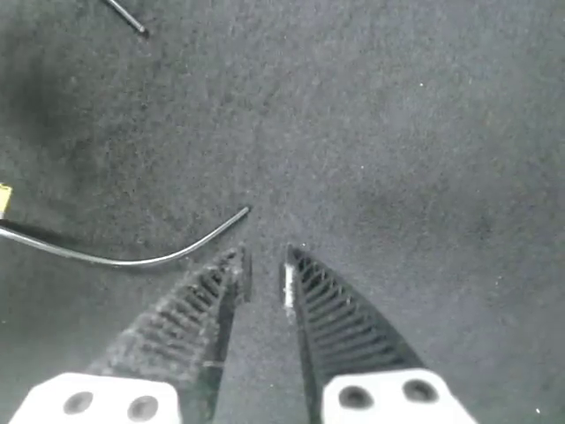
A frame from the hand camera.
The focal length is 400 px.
Has the point at x=93, y=47 got more than 30 centimeters of space between it and the camera? Yes or no?
No.
I want to know how far the point at x=455, y=316 is from the camera. Answer in cm.
20.0 centimeters.
Estimate depth: the point at x=255, y=181. Answer in cm.
18.4 centimeters.
I'm checking: the point at x=559, y=177 further than 26 centimeters from the camera? Yes or no?
No.
Estimate how far the point at x=455, y=316 lies from the point at x=188, y=117 in the physical scene. Answer in cm.
16.0 centimeters.
the depth at the point at x=188, y=117 in cm?
17.8 centimeters.
Could you estimate how far the point at x=19, y=285 is from the camera in cm?
19.3 centimeters.
the camera and the point at x=523, y=252 more than 10 centimeters apart? Yes or no?
Yes.
